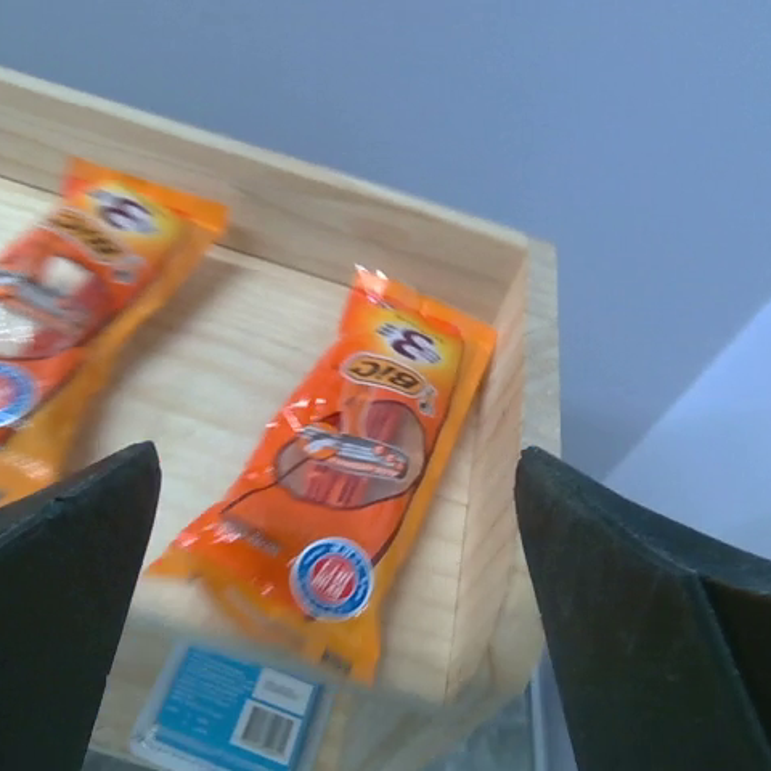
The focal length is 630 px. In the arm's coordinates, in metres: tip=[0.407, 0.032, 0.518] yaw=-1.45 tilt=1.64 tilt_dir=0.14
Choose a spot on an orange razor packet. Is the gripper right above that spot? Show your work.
Orange razor packet: at (301, 553)
Where the gripper would land: (293, 585)
Gap right in the image ≈ 0.001 m
Gap up in the image ≈ 0.010 m
Image right, in the arm's axes = (cos(yaw), sin(yaw)) = (cos(-1.45), sin(-1.45)) = (0.121, -0.993)
Image up, in the arm's axes = (-sin(yaw), cos(yaw)) = (0.993, 0.121)
Move = gap right × image right + gap up × image up = 0.001 × (0.121, -0.993) + 0.010 × (0.993, 0.121) = (0.010, 0.000) m
Goal = tip + move = (0.407, 0.032) + (0.010, 0.000) = (0.417, 0.032) m
Length of the move = √(0.010² + 0.000²) = 0.010 m
Lined up (within 0.02 m)? 0.010 < 0.02, so yes
